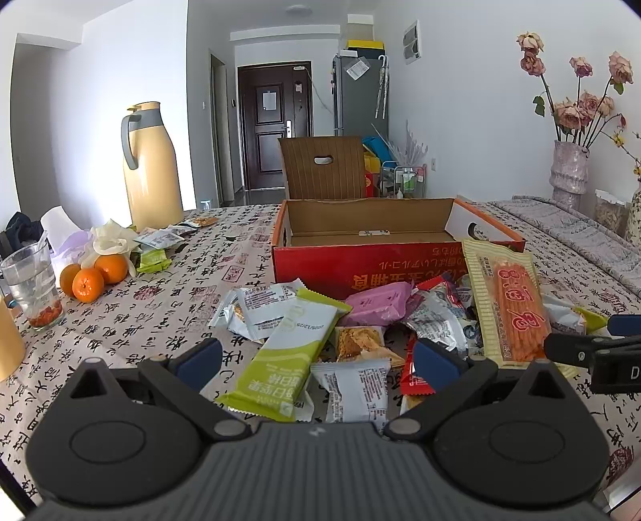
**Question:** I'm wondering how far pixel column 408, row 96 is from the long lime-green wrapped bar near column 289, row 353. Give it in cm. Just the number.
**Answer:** 262.0

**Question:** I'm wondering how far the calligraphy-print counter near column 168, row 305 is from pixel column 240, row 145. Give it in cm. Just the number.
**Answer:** 462.3

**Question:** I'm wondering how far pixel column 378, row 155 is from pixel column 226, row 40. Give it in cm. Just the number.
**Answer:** 293.2

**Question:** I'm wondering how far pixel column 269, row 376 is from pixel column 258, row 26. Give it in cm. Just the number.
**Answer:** 481.8

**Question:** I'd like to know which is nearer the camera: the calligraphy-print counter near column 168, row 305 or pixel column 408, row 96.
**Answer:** calligraphy-print counter near column 168, row 305

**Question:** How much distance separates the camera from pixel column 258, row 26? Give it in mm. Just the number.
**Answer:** 3284

